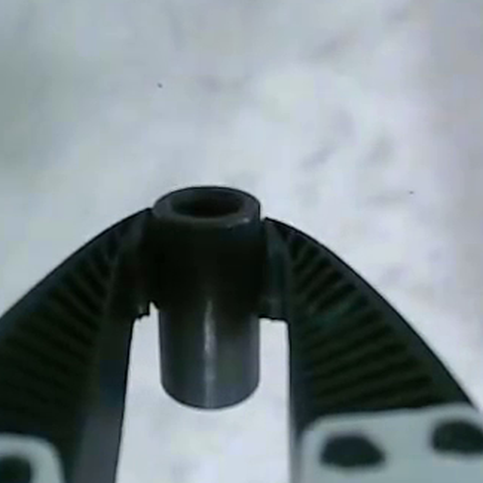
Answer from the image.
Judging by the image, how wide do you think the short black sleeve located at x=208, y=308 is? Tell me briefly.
Somewhere near 2 cm.
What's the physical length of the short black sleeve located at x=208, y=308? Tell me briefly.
Maybe 4 cm.
